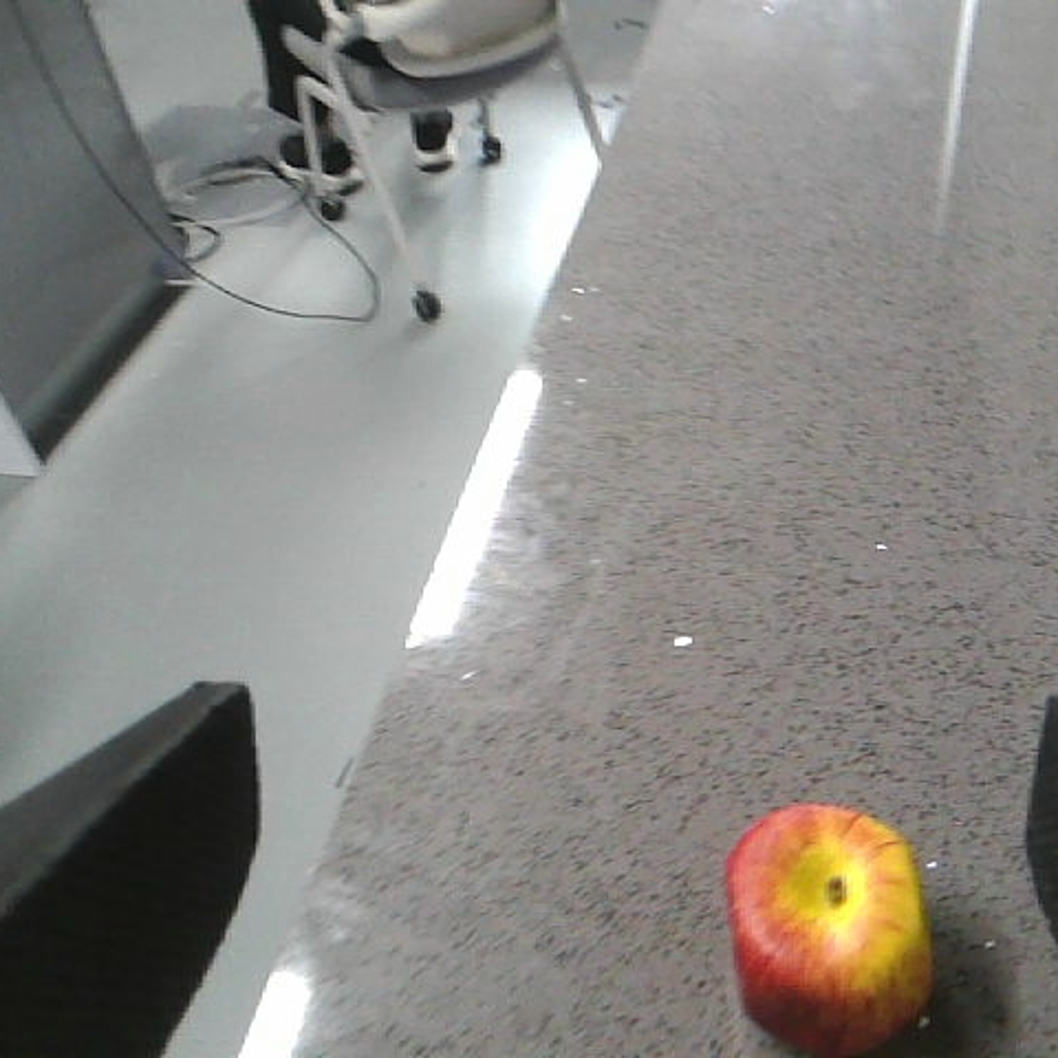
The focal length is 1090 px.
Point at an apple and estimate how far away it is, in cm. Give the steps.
Position in the image: (825, 904)
Edge pixels: (734, 944), (926, 915)
Span in pixels = sqrt((926 - 734)**2 + (944 - 915)**2) = 194 px
True span ~ 5.8 cm
Distance from the camera = focal length * true span / span in pixels = 1090 * 5.8 / 194 = 32.6 cm
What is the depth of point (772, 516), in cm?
54.9
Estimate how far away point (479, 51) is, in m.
2.045
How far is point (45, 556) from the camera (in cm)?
181.3
